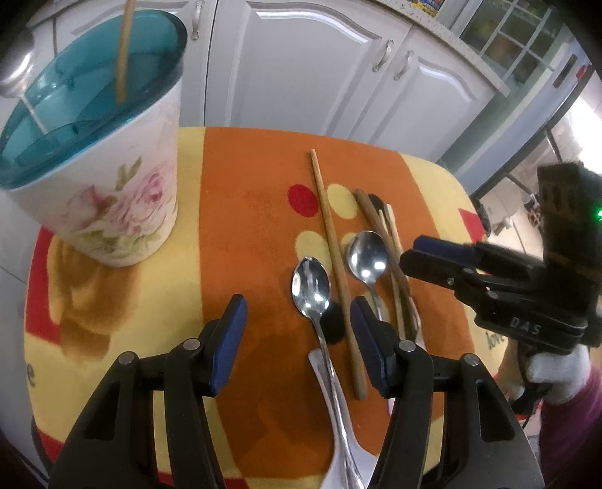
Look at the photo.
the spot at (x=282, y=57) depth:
41.0 centimetres
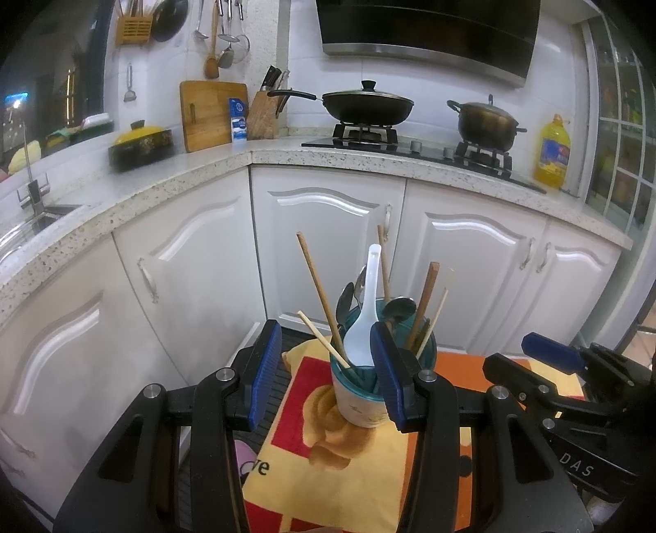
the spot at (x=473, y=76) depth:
73.2 centimetres
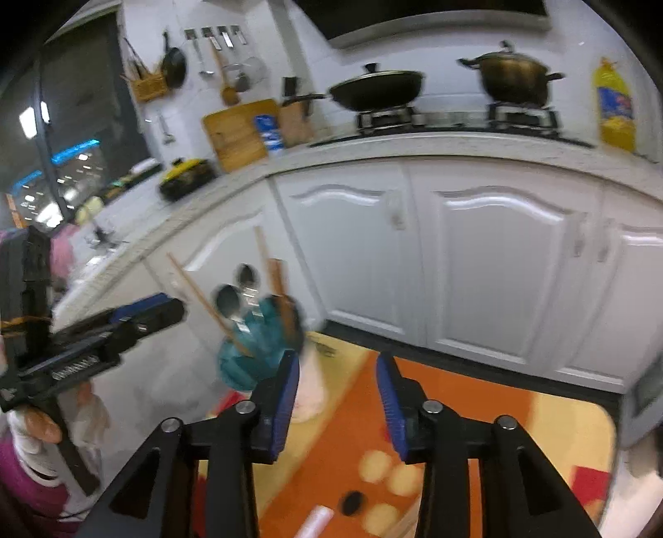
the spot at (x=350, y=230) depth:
72.2 centimetres
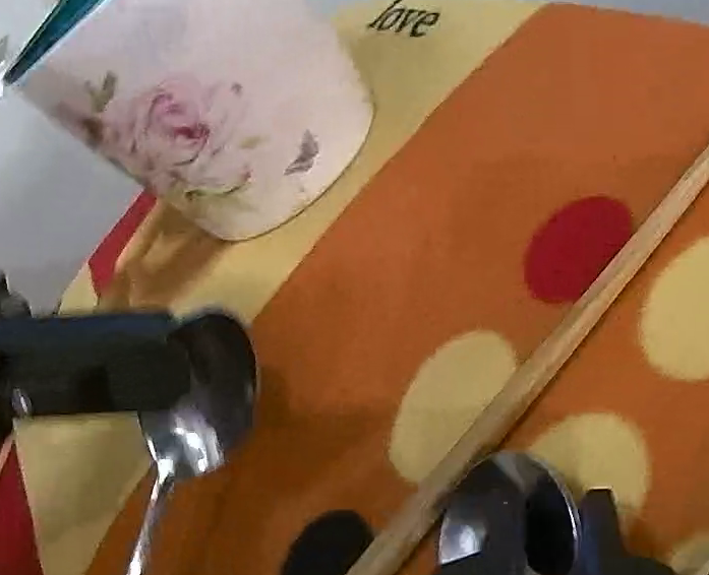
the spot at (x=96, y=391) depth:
13.0 centimetres
